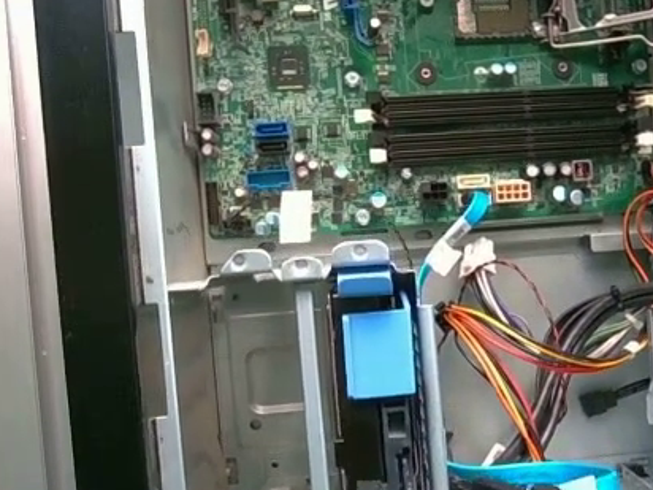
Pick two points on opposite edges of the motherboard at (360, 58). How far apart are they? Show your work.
Actual size: about 24.7 cm
Opposite edges: (194, 58), (649, 58)
Size in the image = 649 - 194 = 455 px
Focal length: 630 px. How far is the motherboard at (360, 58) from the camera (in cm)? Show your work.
Distance from the camera = focal length * actual size / size in the image = 630 * 24.7 / 455 = 34.2 cm
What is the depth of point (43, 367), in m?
0.338
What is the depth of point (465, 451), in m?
0.355
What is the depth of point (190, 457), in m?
0.268
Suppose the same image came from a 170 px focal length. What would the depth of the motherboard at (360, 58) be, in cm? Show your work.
Distance from the camera = focal length * actual size / size in the image = 170 * 24.7 / 455 = 9.2 cm
